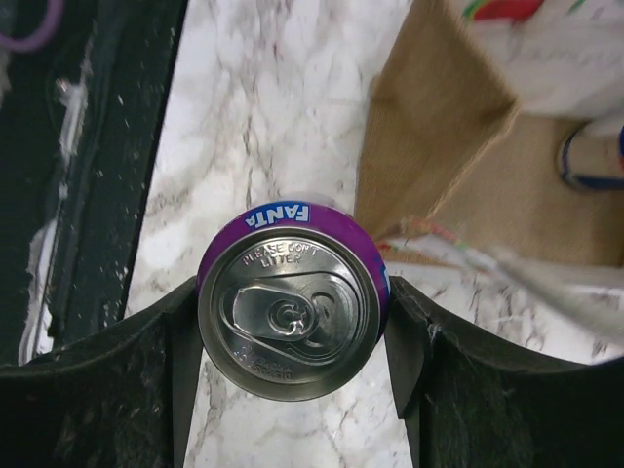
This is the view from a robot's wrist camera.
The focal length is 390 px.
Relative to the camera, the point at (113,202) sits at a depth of 12 inches.
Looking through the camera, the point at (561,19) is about 7 inches away.
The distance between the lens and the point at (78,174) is 12 inches.
